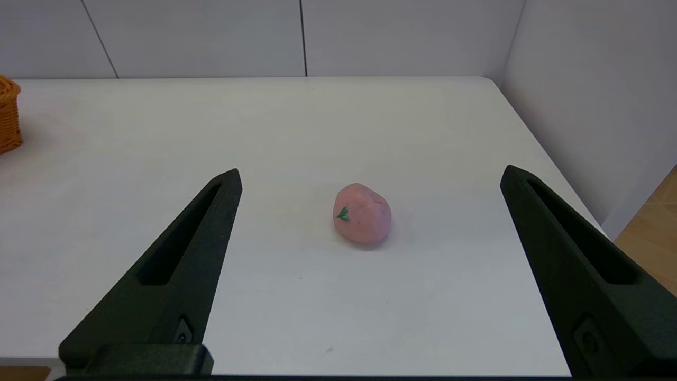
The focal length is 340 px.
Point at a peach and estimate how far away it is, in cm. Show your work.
Position in the image: (363, 213)
Edges: (334, 202), (389, 229)
Size in pixels = sqrt((389 - 334)**2 + (229 - 202)**2) = 61 px
Actual size ~ 5.7 cm
Depth = focal length * actual size / size in pixels = 340 * 5.7 / 61 = 31.8 cm
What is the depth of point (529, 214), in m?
0.103
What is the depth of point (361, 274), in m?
0.302
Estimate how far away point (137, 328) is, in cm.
6.5
